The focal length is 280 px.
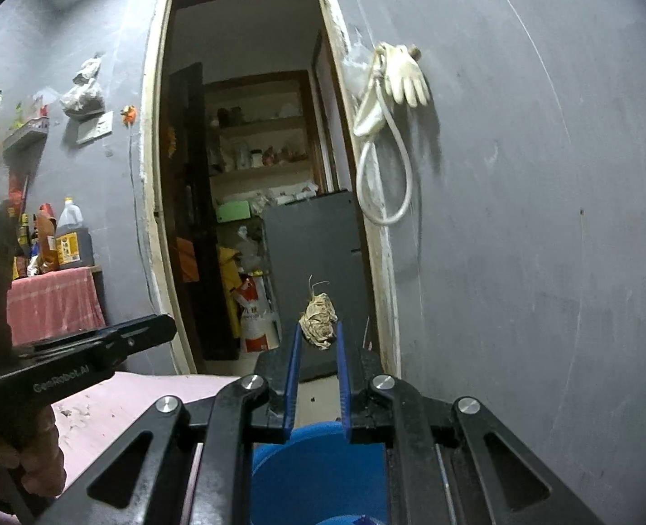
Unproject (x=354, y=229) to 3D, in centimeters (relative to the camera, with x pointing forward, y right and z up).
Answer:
(125.3, 14.0, 14.7)

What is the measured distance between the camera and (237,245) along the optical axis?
5.931ft

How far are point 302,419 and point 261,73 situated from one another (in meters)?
2.408

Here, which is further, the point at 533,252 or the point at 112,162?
the point at 112,162

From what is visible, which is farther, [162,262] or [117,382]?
[162,262]

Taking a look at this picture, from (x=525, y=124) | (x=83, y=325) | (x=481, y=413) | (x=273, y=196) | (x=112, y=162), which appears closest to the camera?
(x=481, y=413)

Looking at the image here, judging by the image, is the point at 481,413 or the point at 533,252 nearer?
the point at 481,413

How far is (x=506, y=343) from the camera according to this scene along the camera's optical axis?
1.630ft

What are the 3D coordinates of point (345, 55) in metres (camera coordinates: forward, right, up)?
(0.803, 0.085, 0.745)

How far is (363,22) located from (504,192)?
2.846ft

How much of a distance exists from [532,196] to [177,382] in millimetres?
709

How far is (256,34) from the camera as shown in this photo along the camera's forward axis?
138.0 cm

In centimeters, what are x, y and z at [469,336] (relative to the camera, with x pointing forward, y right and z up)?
(63.9, 38.2, -19.4)

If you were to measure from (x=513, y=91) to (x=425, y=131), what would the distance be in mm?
339

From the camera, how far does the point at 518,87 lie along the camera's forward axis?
0.329 m

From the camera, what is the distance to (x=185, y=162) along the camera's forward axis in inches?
60.95

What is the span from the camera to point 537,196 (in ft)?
1.215

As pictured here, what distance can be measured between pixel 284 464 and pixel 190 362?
0.628m

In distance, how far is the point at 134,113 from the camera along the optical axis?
27.18 inches

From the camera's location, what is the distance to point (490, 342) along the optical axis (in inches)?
21.77

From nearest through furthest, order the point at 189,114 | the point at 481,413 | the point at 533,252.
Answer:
the point at 481,413
the point at 533,252
the point at 189,114

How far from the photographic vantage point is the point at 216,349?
1.614 m

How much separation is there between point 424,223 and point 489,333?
0.379 m
